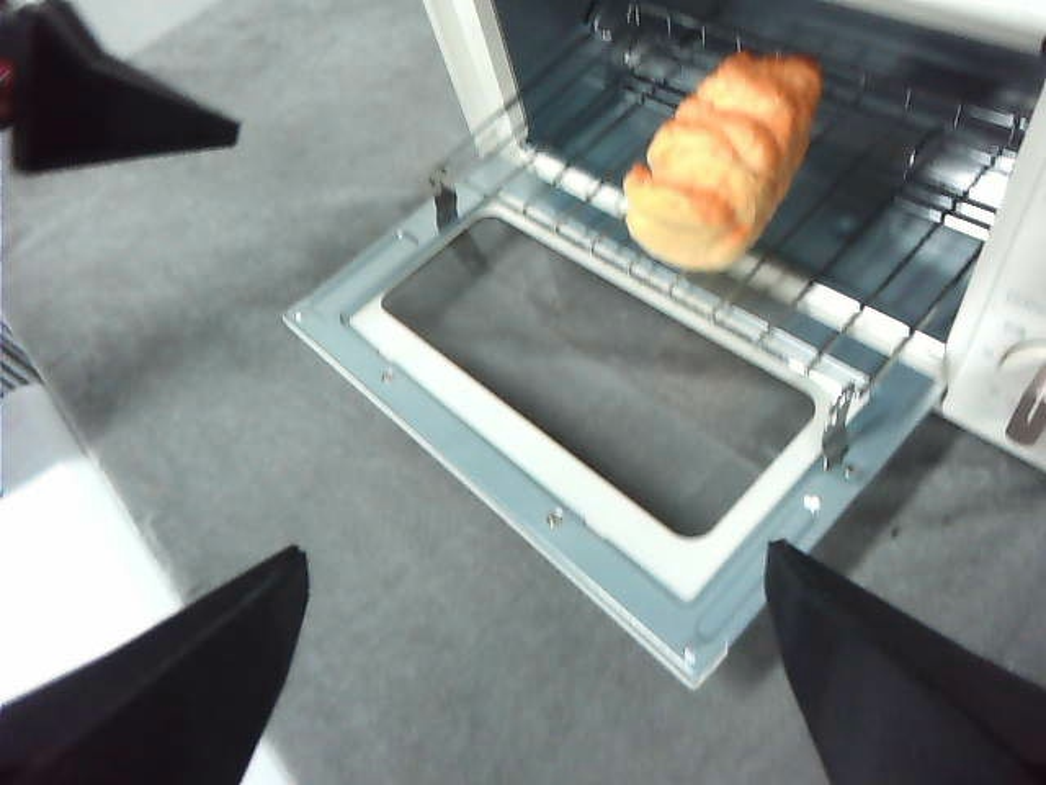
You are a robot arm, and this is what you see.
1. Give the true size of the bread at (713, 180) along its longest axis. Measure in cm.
10.8
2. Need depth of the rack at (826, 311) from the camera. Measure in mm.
332
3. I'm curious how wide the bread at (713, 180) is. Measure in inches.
2.2
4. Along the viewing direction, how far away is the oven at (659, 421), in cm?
37.4
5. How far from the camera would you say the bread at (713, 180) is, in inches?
11.5
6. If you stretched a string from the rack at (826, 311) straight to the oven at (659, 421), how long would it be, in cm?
9.4
